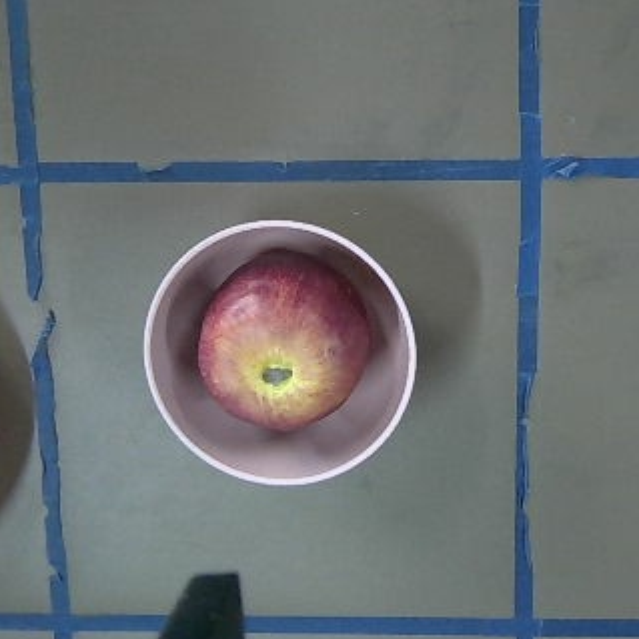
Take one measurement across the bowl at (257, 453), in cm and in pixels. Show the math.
Physical size: about 12.2 cm
Edge pixels: (280, 221), (280, 483)
Apparent size = 483 - 221 = 262 px
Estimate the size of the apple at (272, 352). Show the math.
Physical size: about 7.5 cm
Edge pixels: (220, 405), (345, 280)
Apparent size = sqrt((345 - 220)^2 + (405 - 280)^2) = 177 px
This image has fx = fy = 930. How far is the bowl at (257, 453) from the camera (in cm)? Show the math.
Depth = focal length * physical size / apparent size = 930 * 12.2 / 262 = 43.3 cm
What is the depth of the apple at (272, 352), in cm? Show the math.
Depth = focal length * physical size / apparent size = 930 * 7.5 / 177 = 39.4 cm
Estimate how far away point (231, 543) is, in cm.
47.8
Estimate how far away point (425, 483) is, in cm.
46.9
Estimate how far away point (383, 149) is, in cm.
44.2
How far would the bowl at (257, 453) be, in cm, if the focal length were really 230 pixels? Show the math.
Depth = focal length * physical size / apparent size = 230 * 12.2 / 262 = 10.7 cm
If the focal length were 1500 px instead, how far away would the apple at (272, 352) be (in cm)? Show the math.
Depth = focal length * physical size / apparent size = 1500 * 7.5 / 177 = 63.6 cm
